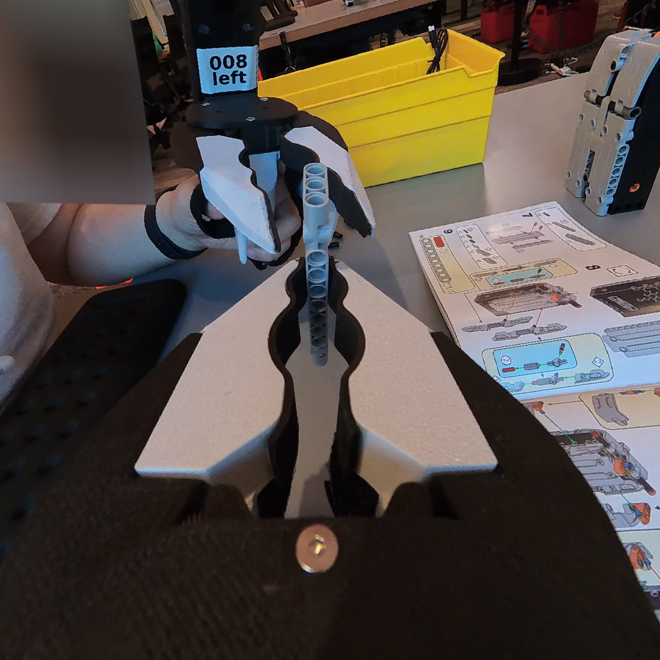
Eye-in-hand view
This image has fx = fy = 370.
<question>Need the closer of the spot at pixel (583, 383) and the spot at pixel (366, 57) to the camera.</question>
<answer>the spot at pixel (583, 383)</answer>
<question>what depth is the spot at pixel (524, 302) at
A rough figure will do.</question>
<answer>22 centimetres</answer>
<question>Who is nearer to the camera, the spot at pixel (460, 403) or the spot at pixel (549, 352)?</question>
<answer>the spot at pixel (460, 403)</answer>
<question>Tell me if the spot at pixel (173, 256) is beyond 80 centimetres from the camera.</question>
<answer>no</answer>
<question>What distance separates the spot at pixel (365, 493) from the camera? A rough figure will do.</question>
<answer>18 centimetres</answer>
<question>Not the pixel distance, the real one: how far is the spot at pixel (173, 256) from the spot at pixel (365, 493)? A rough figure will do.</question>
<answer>28 centimetres</answer>
